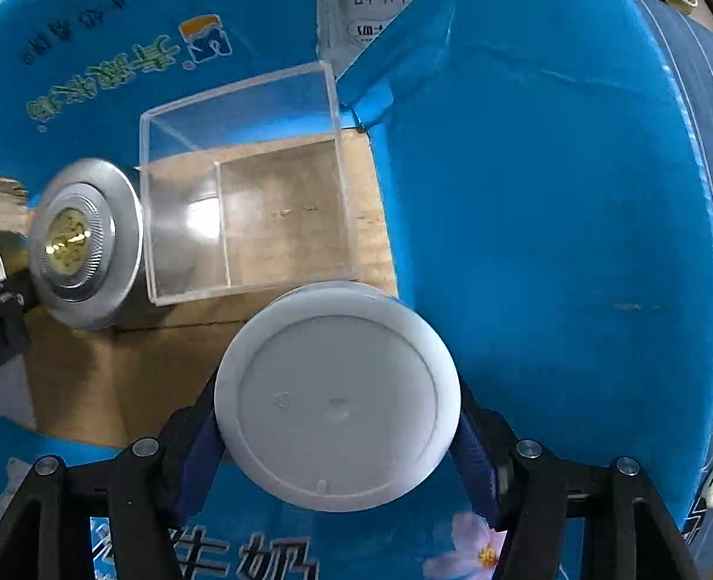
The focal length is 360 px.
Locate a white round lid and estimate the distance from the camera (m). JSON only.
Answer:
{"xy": [337, 399], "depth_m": 0.086}

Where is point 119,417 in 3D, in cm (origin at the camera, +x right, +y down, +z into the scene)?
(-11.9, 6.6, 14.6)

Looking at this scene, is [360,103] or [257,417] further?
[360,103]

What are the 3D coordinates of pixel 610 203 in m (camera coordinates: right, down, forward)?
(0.064, -0.021, 0.072)

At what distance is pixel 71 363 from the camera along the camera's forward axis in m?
0.14

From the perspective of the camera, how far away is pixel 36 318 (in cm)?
14.1

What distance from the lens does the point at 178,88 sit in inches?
4.07

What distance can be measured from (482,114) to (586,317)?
6.7 cm

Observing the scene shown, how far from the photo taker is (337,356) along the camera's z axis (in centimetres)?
8.7

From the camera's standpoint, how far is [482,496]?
69mm

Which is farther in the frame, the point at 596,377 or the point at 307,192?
the point at 307,192

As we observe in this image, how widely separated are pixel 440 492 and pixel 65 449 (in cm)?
20.5

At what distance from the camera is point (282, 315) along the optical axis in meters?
0.09

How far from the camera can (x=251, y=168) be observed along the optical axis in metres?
0.14

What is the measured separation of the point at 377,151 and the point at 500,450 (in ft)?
0.39

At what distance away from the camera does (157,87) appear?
0.10 meters

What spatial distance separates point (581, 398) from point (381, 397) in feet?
0.20

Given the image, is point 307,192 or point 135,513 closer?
point 135,513
